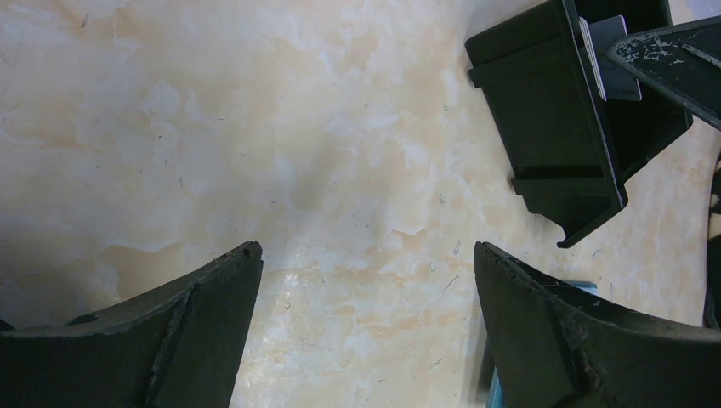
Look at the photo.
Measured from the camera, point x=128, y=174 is 0.16 m away.
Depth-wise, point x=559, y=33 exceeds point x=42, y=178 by 0.05 m.
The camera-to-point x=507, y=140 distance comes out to 0.28 m.
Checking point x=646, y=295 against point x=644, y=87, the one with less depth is point x=644, y=87.
